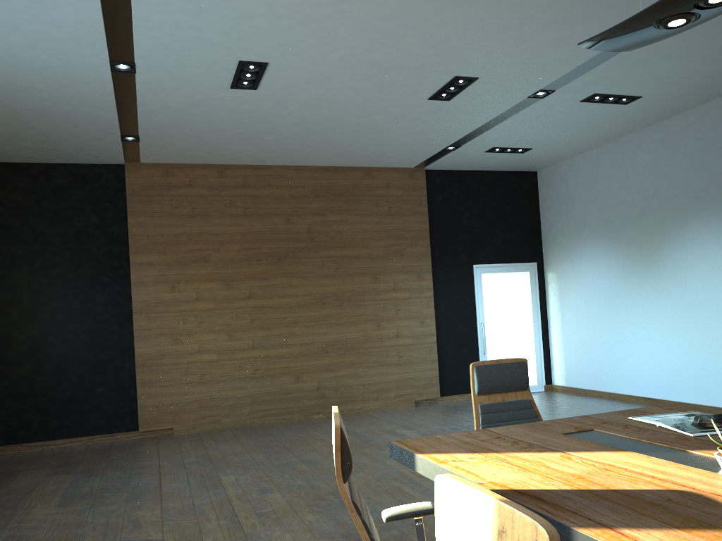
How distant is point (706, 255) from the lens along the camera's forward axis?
748cm

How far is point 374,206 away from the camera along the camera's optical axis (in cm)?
952

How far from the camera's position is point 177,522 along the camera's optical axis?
4.65m

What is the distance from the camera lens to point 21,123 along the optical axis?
6620mm

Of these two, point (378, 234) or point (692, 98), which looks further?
point (378, 234)

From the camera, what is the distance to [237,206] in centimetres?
885

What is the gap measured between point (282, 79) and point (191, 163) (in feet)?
10.6

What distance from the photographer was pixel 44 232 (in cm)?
813

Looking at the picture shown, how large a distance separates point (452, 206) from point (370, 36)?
17.1 ft

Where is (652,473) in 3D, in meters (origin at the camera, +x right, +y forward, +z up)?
(1.08, 2.32, -0.65)

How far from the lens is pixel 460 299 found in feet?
32.9

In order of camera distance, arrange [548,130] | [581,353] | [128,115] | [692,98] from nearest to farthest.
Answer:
[128,115]
[692,98]
[548,130]
[581,353]

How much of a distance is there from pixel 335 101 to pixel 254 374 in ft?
13.4

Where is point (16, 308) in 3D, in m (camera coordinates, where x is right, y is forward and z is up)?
(-4.41, 7.99, -0.11)

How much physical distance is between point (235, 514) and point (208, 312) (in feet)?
14.2

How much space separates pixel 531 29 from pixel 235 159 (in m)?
4.69

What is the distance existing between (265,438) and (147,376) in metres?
1.90

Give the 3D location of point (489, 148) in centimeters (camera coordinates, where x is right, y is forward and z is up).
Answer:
(183, 891, 215)

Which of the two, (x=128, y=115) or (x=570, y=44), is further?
(x=128, y=115)

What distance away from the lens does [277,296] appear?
29.4 ft

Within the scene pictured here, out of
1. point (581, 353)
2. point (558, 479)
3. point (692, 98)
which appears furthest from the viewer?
point (581, 353)

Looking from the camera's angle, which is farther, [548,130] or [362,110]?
[548,130]

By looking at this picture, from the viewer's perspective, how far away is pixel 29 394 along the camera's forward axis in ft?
26.2
